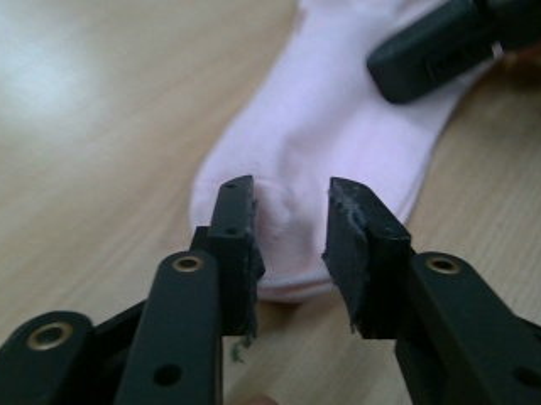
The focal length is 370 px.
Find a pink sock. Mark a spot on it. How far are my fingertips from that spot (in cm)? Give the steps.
Where the fingertips would meet: at (286, 226), depth ~ 11.4 cm
Pink sock: at (318, 130), depth ~ 14.4 cm
Ahead = object depth - fingertip depth = 14.4 - 11.4 = 3.0 cm
Right of the fingertips ~ 1.5 cm
Down from the fingertips ~ -3.6 cm
Distance = sqrt(ahead**2 + right**2 + down**2) = sqrt(3.0**2 + 1.5**2 + (-3.6)**2) = 4.9 cm
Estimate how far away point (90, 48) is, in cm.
18.6
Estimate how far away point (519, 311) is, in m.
0.116
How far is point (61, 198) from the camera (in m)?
0.135
